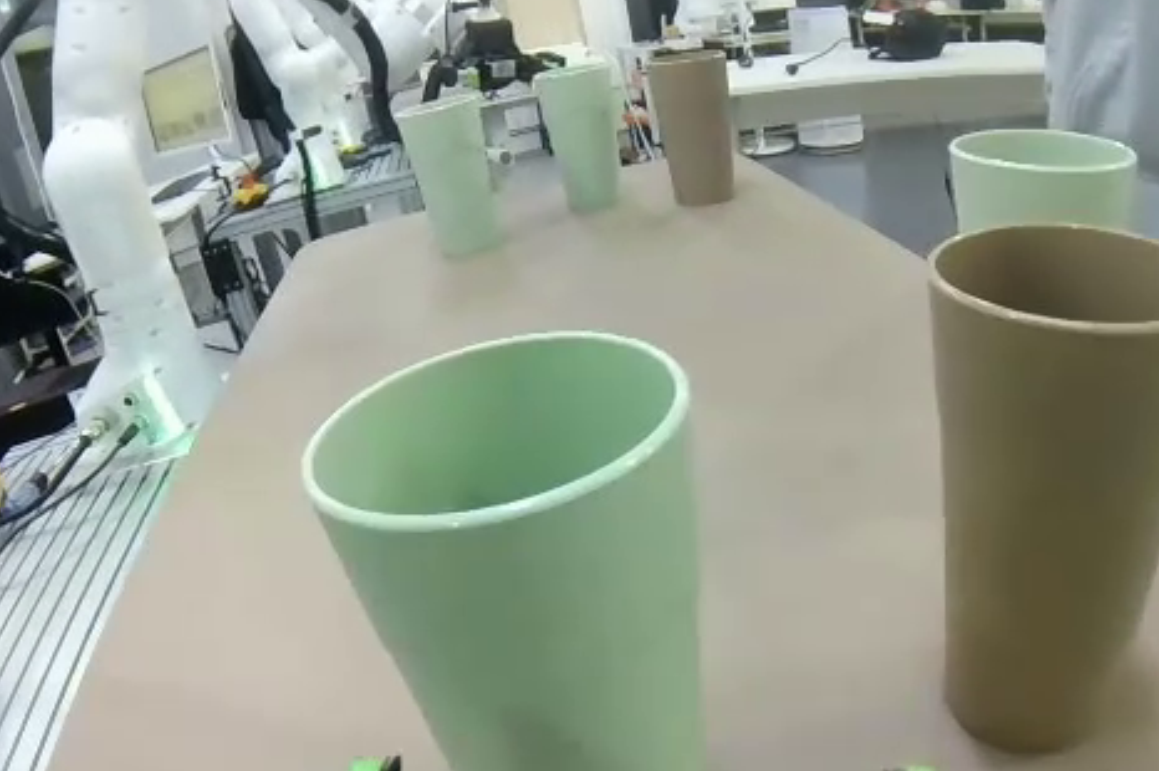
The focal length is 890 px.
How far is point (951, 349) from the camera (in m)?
0.220
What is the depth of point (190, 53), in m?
2.921
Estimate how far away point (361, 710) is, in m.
0.359
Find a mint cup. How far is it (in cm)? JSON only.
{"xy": [521, 613], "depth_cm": 17.5}
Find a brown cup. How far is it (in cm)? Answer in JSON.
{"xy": [1068, 506], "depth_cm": 21.4}
